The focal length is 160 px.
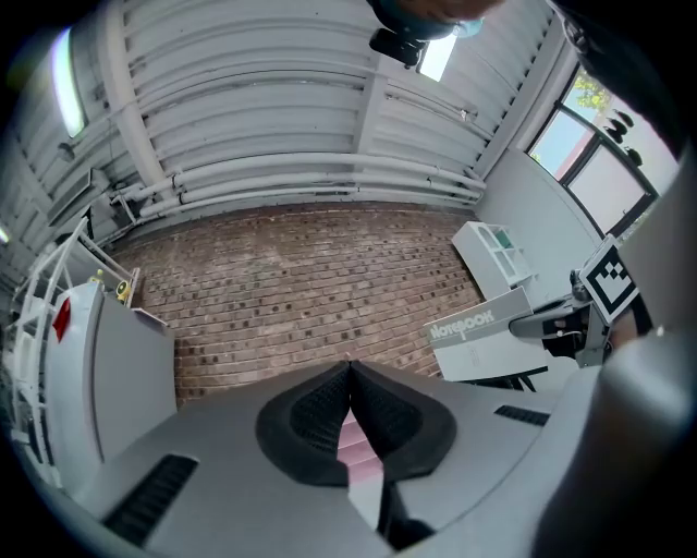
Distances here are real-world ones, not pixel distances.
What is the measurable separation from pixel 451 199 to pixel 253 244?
2277mm

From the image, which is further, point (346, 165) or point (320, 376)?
point (346, 165)

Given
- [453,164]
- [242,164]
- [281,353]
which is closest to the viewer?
[281,353]

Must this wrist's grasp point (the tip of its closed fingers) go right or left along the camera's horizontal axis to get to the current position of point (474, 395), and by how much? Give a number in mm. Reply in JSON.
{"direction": "right", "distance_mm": 49}

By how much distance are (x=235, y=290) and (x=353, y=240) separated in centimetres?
91.6

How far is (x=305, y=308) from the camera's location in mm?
948

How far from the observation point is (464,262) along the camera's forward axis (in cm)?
143.2

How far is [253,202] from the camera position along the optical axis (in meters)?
1.286

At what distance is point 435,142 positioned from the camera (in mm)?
1422

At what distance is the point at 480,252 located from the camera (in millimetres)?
1166

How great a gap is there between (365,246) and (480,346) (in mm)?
1116

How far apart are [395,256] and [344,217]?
56.7cm

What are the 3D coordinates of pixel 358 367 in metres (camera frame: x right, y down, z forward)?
(0.007, 0.056, 0.097)

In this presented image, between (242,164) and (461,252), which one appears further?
(461,252)

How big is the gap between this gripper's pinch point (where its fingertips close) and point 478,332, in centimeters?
24.0

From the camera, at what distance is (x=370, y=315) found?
1.004 meters

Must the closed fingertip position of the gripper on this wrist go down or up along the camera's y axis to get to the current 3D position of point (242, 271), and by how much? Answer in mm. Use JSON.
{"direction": "up", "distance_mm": 109}

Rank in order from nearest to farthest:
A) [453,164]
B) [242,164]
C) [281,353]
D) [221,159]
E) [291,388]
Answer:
[291,388]
[281,353]
[242,164]
[221,159]
[453,164]

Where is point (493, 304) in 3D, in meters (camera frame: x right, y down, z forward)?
(0.225, 0.038, 0.203)

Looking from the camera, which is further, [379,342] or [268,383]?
[379,342]

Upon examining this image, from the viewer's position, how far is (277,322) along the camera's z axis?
879mm

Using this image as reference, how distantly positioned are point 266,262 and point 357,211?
3.060ft

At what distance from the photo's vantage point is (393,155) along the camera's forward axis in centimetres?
151.3

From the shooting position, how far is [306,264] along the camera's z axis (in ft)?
3.603

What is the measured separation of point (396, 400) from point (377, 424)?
0.094 ft

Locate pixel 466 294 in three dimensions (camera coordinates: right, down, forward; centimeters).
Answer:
(102.4, 12.6, 123.8)

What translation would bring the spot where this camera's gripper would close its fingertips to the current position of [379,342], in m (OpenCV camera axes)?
(0.178, 0.318, 0.820)
